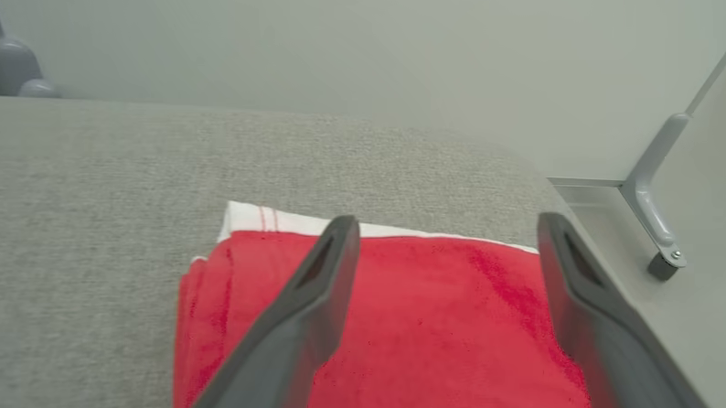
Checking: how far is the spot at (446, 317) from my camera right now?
approx. 16 centimetres
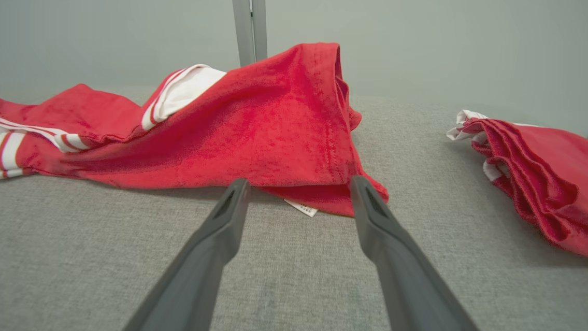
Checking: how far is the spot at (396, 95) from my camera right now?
approx. 67 centimetres
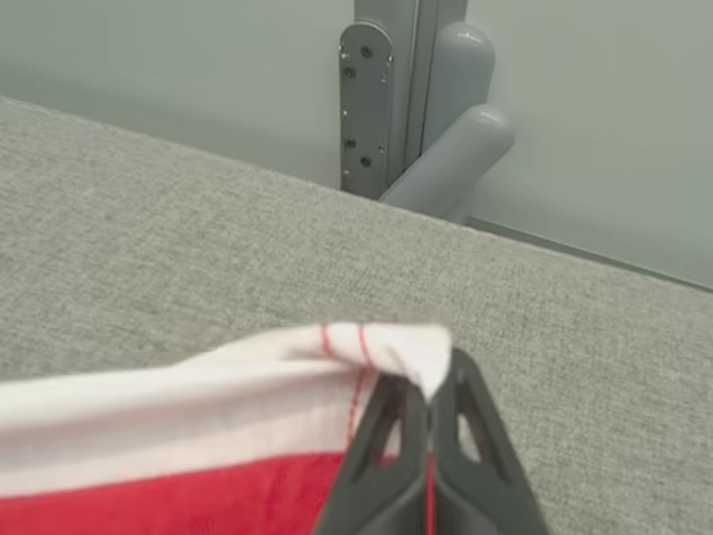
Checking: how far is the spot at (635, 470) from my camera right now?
approx. 15 centimetres
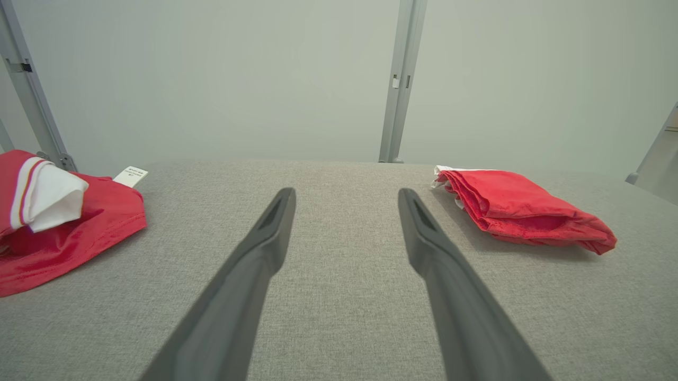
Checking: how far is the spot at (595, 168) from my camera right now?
approx. 91 centimetres
